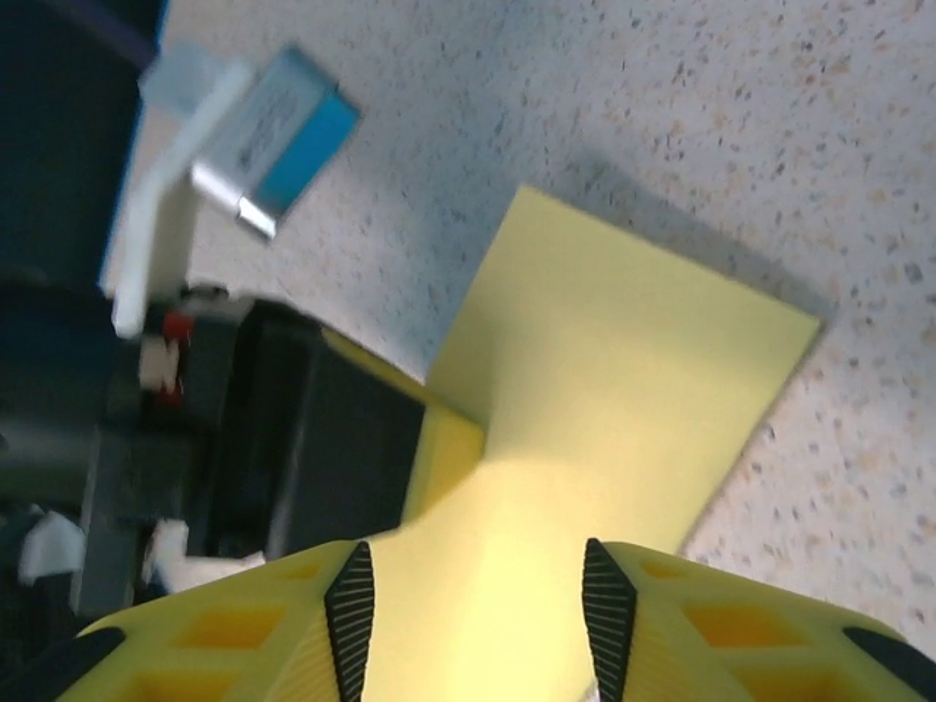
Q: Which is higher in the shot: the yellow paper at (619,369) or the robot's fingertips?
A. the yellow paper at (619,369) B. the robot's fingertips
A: A
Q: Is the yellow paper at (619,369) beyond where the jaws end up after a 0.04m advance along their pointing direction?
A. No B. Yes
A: B
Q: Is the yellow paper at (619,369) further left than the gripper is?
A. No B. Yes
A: A
